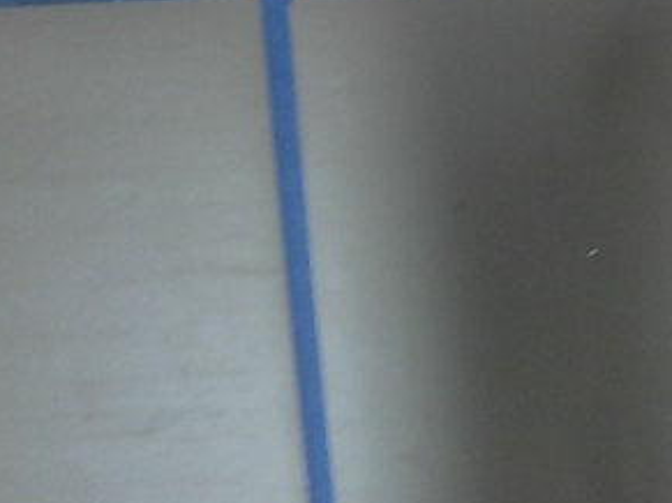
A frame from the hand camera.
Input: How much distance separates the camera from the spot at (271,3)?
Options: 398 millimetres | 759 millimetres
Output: 398 millimetres
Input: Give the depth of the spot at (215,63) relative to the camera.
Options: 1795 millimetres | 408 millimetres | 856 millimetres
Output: 408 millimetres
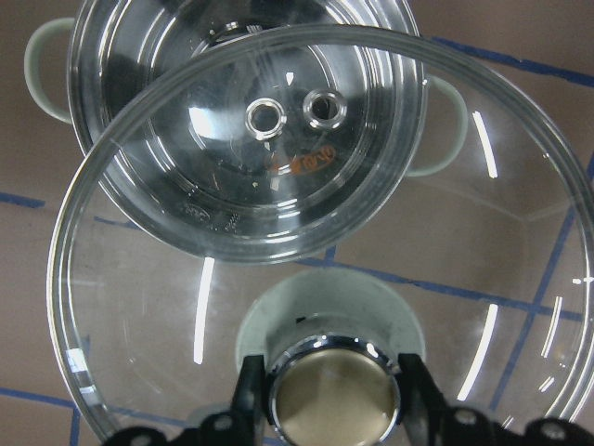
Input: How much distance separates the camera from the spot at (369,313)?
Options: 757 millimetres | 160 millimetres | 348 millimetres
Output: 160 millimetres
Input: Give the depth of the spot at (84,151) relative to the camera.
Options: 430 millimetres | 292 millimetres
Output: 292 millimetres
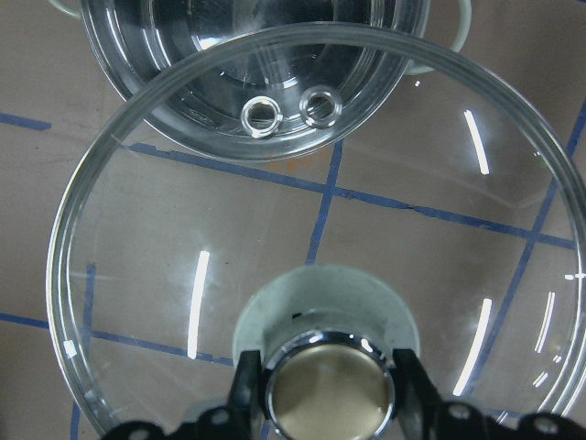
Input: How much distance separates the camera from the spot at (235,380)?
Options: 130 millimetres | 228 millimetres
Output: 130 millimetres
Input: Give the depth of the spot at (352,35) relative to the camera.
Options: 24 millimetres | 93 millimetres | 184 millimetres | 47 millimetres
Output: 184 millimetres
